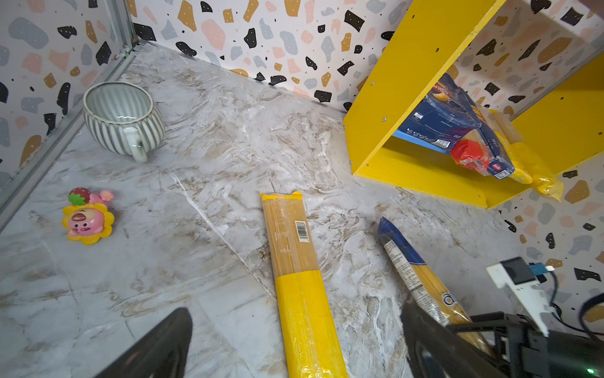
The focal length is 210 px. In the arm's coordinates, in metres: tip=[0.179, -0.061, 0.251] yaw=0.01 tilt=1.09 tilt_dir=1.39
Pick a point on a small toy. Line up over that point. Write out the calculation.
Small toy: pixel (89, 219)
Going straight down, the gripper lands at: (233, 342)
Offset right in the picture ≈ -0.205 m
Offset up in the picture ≈ 0.125 m
Picture right, in the arm's axes = (cos(yaw), sin(yaw)) = (cos(0.01), sin(0.01)) = (1.000, 0.010)
Picture up, in the arm's axes = (-sin(yaw), cos(yaw)) = (-0.010, 1.000)
Move = offset right × picture right + offset up × picture up = -0.205 × (1.000, 0.010) + 0.125 × (-0.010, 1.000) = (-0.206, 0.123) m
Target = tip + move = (0.179, -0.061) + (-0.206, 0.123) = (-0.027, 0.062) m
Length of the move = √((-0.206)² + 0.123²) = 0.240 m
Lined up to begin with (within 0.02 m)? 0.240 ≥ 0.02, so no
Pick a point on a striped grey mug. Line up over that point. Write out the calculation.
Striped grey mug: pixel (129, 126)
Going straight down, the gripper lands at: (233, 342)
Offset right in the picture ≈ -0.196 m
Offset up in the picture ≈ 0.249 m
Picture right, in the arm's axes = (cos(yaw), sin(yaw)) = (cos(0.01), sin(0.01)) = (1.000, 0.010)
Picture up, in the arm's axes = (-sin(yaw), cos(yaw)) = (-0.010, 1.000)
Move = offset right × picture right + offset up × picture up = -0.196 × (1.000, 0.010) + 0.249 × (-0.010, 1.000) = (-0.198, 0.247) m
Target = tip + move = (0.179, -0.061) + (-0.198, 0.247) = (-0.019, 0.186) m
Length of the move = √((-0.198)² + 0.247²) = 0.317 m
Lined up to begin with (within 0.02 m)? 0.317 ≥ 0.02, so no
